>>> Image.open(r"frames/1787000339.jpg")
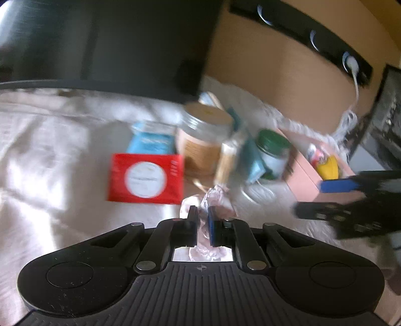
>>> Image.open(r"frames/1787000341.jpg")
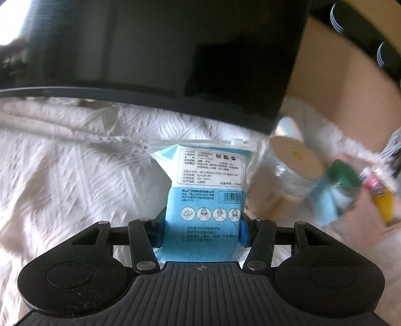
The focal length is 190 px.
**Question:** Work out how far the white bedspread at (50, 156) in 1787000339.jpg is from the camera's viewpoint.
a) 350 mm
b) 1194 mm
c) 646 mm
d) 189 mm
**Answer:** d

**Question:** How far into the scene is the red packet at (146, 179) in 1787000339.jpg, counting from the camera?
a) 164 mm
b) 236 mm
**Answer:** b

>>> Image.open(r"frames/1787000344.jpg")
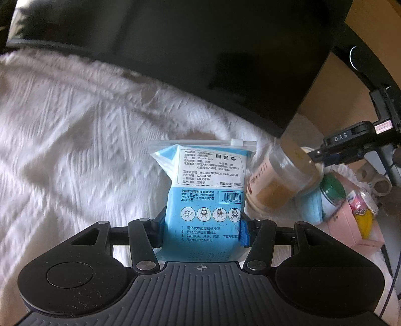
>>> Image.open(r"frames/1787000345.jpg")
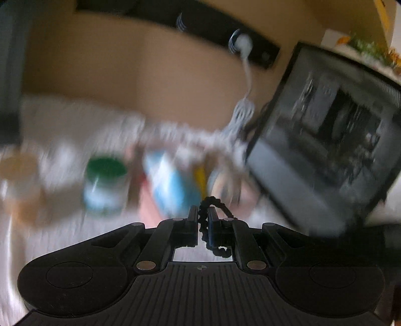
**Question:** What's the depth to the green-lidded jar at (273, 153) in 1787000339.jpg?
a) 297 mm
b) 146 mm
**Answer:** a

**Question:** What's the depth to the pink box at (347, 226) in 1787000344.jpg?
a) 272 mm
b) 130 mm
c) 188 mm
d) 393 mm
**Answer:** a

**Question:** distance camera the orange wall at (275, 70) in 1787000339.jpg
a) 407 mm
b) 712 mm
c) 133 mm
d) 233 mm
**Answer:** a

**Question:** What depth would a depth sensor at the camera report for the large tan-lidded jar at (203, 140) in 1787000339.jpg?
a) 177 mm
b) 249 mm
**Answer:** b

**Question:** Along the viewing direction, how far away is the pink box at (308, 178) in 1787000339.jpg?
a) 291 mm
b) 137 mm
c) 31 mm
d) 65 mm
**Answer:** a

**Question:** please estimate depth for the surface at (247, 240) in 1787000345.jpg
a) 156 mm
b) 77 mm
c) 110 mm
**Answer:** b

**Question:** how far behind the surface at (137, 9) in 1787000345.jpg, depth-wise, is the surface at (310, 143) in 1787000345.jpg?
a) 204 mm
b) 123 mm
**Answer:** b

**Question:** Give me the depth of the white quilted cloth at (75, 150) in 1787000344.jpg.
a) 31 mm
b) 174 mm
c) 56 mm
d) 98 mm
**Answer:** b

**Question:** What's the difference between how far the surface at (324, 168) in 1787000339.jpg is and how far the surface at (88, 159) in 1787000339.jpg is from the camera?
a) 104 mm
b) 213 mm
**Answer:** a

